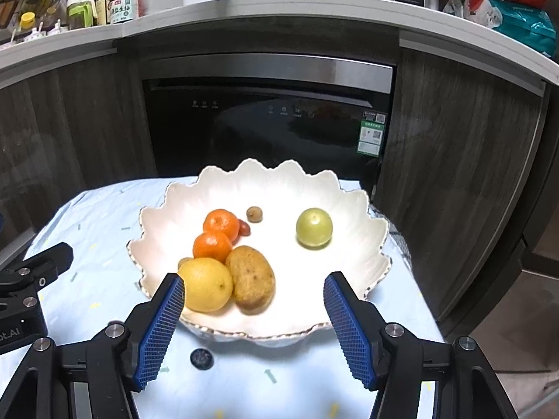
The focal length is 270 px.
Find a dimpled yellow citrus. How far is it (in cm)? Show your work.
Location: (206, 278)
Opposite edges: (200, 257), (213, 311)
Size in the image = √((213 - 200)² + (311 - 257)²) = 56 px
Physical size ≈ 5.2 cm
Distance = focal length × physical size / size in the image = 270 × 5.2 / 56 = 25.1 cm
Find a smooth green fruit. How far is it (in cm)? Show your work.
Location: (314, 225)
Opposite edges: (314, 208), (314, 247)
Size in the image = 247 - 208 = 39 px
Physical size ≈ 4.9 cm
Distance = focal length × physical size / size in the image = 270 × 4.9 / 39 = 33.9 cm
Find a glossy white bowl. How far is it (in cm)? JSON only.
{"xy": [282, 191], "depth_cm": 39.4}
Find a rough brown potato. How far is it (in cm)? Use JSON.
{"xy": [250, 270], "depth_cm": 26.5}
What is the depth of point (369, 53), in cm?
37.7
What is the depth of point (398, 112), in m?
0.41
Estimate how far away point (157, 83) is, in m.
0.60
